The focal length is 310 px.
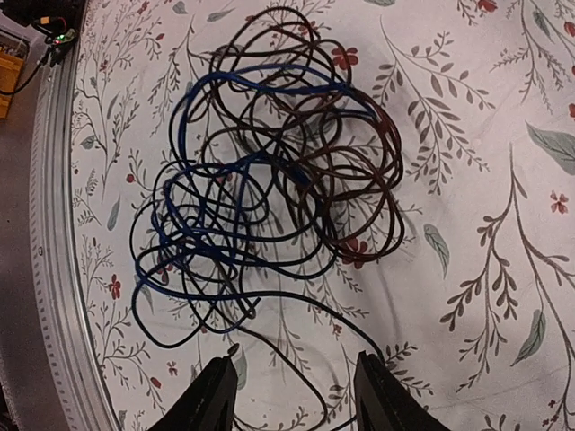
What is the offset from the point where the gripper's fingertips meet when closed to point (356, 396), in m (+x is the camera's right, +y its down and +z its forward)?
(0.032, 0.038, 0.037)

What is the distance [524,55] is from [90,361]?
15.41 inches

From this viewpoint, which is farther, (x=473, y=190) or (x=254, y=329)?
(x=254, y=329)

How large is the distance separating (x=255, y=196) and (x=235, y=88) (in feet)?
0.24

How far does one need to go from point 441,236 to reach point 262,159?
0.306ft

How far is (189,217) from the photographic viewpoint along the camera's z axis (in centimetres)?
17.5

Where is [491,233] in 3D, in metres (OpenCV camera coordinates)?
(0.089, 0.009, 0.114)

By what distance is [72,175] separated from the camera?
0.26 metres

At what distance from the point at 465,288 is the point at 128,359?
23.2 centimetres

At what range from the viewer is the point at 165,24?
0.749 ft

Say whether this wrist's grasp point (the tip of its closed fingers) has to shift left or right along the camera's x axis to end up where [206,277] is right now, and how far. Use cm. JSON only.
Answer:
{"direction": "left", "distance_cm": 4.9}

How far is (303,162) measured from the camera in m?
0.15

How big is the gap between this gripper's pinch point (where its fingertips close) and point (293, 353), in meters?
0.06

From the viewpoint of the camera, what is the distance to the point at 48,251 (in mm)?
268

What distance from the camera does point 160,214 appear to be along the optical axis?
0.19m

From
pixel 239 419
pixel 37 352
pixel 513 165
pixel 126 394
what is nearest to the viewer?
pixel 513 165

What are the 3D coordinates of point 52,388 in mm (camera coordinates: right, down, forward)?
(-289, 214, 254)

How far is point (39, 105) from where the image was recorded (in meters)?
0.35

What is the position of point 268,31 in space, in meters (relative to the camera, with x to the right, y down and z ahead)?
(-0.013, -0.119, 0.177)

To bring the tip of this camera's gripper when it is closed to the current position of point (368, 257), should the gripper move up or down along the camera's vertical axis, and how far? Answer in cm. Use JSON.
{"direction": "up", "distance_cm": 3.3}

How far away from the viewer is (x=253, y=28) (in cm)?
18.2

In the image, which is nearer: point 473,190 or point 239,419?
point 473,190

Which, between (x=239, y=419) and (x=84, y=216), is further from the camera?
(x=84, y=216)

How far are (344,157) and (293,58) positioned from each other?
2.81 inches

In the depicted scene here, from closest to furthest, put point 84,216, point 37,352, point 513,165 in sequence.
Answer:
point 513,165 → point 84,216 → point 37,352

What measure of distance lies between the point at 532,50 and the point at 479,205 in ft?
0.30

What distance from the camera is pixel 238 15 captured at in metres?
0.19
